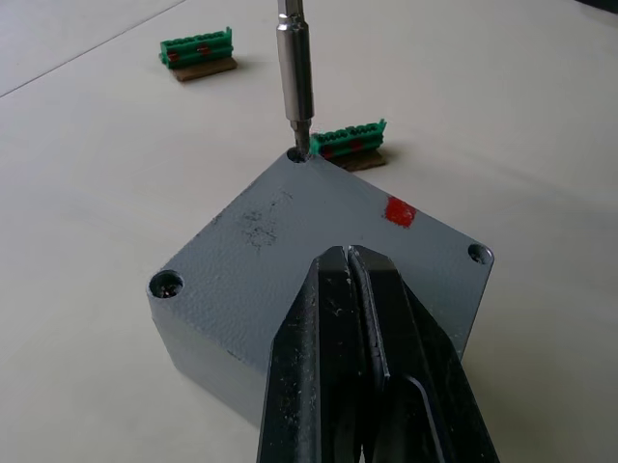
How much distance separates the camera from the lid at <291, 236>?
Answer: It's 11.1cm away.
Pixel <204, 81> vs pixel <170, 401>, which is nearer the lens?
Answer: Pixel <170, 401>, it seems.
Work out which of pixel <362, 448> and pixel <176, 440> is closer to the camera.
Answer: pixel <362, 448>
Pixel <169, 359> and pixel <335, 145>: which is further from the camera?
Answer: My answer is pixel <335, 145>.
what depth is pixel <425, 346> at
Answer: Roughly 6.4cm from the viewpoint.
